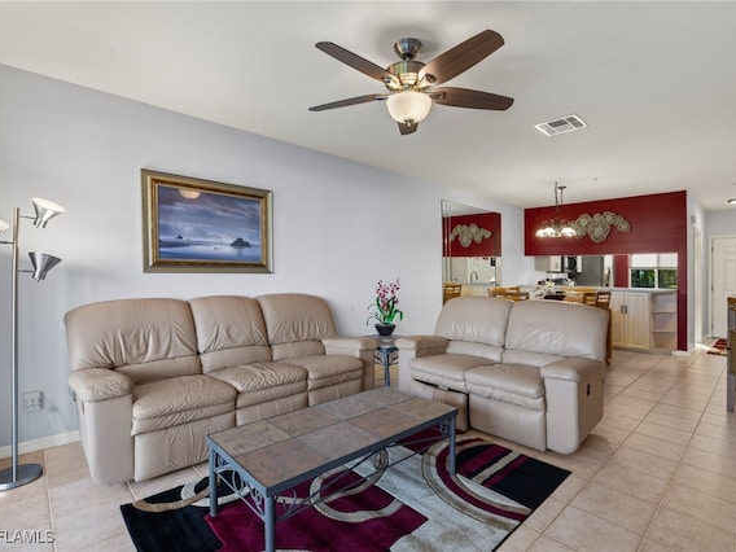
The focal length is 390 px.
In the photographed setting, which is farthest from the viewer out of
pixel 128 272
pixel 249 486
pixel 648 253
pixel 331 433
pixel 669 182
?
pixel 648 253

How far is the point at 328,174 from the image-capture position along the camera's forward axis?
446 centimetres

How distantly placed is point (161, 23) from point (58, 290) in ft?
6.35

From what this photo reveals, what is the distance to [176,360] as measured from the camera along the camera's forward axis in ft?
9.85

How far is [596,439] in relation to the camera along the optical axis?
2.84 m

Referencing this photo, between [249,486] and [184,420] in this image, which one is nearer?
[249,486]

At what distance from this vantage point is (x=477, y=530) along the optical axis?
6.06 feet

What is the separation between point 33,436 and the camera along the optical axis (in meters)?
2.75

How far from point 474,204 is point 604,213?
232 centimetres

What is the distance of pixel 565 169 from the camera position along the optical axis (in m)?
4.86

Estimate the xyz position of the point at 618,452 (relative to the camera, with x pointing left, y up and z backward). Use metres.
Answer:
(-1.71, -1.20, -2.63)

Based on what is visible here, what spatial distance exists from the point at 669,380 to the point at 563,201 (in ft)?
11.9

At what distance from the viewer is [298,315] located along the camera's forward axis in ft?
12.5

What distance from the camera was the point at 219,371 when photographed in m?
3.06

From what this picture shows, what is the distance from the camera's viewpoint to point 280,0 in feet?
6.37

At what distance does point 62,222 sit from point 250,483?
7.98 feet

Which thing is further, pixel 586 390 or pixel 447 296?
pixel 447 296

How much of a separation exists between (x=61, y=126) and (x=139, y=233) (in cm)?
87

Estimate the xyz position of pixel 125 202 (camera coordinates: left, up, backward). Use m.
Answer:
(1.88, 0.57, -3.11)

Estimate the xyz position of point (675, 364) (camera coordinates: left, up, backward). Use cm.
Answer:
(-419, -121, -523)

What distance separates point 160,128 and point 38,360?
1.94 m

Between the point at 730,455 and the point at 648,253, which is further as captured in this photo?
the point at 648,253

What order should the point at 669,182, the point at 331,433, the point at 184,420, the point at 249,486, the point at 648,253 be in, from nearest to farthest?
the point at 249,486 < the point at 331,433 < the point at 184,420 < the point at 669,182 < the point at 648,253
